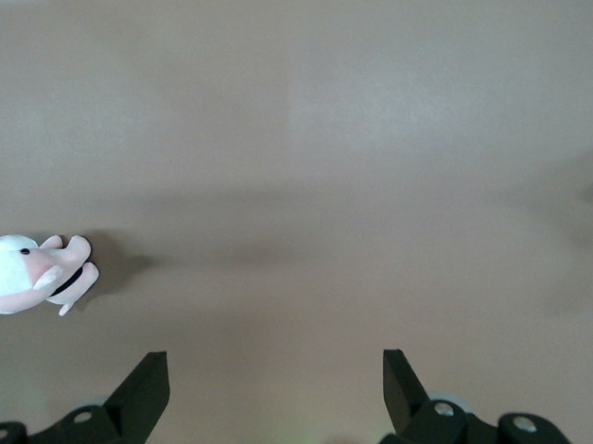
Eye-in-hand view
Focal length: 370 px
Locate the puppy plush with one point. (38, 274)
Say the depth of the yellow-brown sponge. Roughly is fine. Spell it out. Yellow-brown sponge not found.
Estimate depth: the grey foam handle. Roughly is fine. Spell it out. Can't see any grey foam handle.
